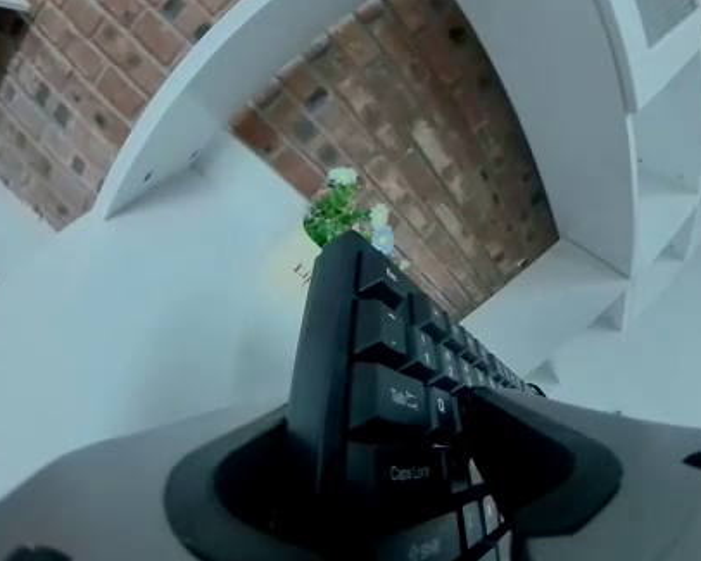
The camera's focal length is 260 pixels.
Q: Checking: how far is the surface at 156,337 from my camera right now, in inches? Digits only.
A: 7.3
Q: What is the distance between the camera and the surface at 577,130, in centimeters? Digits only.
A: 27.9
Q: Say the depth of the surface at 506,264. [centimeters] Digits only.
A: 70.4
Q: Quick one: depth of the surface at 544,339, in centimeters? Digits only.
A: 48.6
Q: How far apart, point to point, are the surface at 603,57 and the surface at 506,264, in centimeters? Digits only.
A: 62.3
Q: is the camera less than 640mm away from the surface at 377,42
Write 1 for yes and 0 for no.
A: 1
